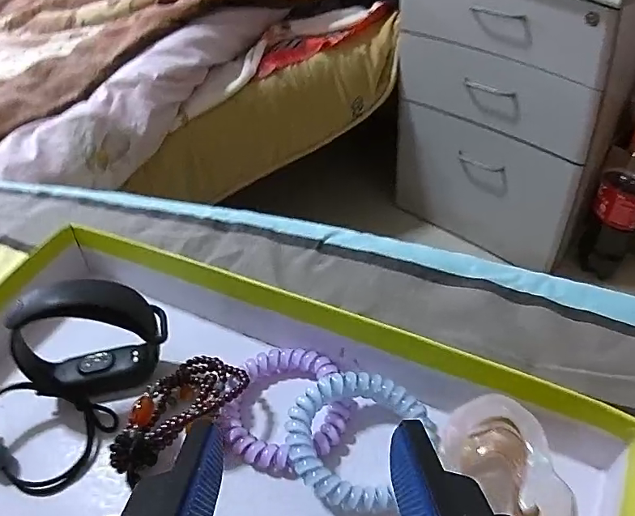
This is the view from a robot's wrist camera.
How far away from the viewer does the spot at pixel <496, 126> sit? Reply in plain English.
It's roughly 32.6 inches from the lens.
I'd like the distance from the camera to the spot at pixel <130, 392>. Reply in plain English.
About 7.6 inches.
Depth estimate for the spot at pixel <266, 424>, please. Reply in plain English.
Estimated at 7.2 inches.
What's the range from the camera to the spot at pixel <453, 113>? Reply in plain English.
Around 34.3 inches.
